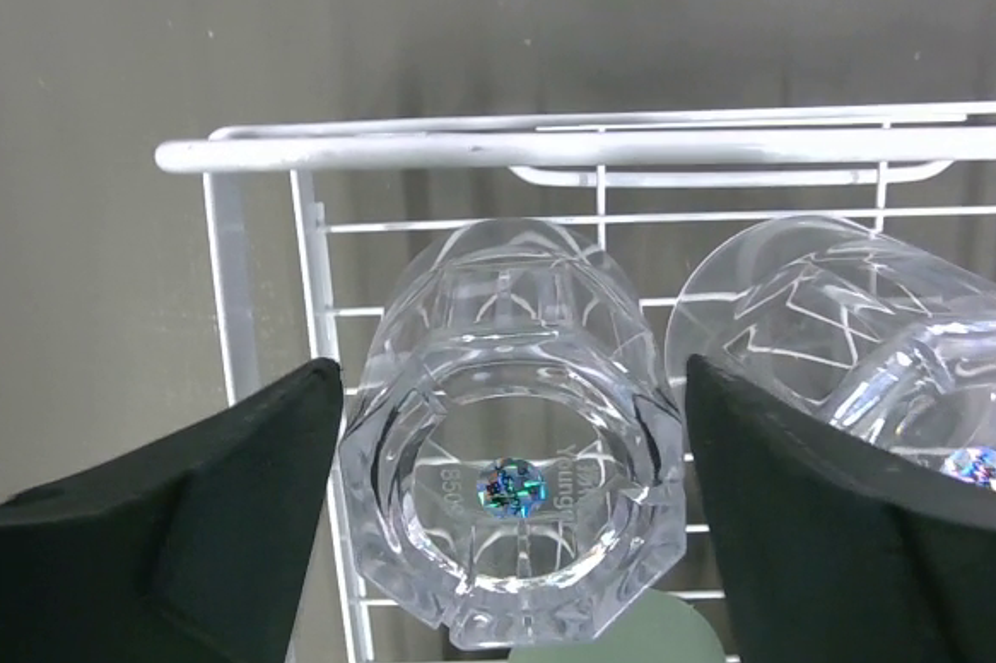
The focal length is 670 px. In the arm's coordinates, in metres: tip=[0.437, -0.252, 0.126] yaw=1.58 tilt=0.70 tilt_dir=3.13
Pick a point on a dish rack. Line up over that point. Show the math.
Dish rack: at (867, 149)
Spot straight below the gripper: (509, 291)
Gap right in the image ~ 0.053 m
Gap up in the image ~ 0.048 m
Image right, in the arm's axes = (cos(yaw), sin(yaw)) = (cos(1.58), sin(1.58)) = (-0.009, 1.000)
Image up, in the arm's axes = (-sin(yaw), cos(yaw)) = (-1.000, -0.009)
Move = gap right * image right + gap up * image up = 0.053 * (-0.009, 1.000) + 0.048 * (-1.000, -0.009) = (-0.048, 0.053) m
New position = tip + move = (0.437, -0.252) + (-0.048, 0.053) = (0.389, -0.199) m
Distance to move = sqrt((-0.048)**2 + 0.053**2) = 0.072 m
Lined up before the move (within 0.02 m)? 0.072 >= 0.02, so no
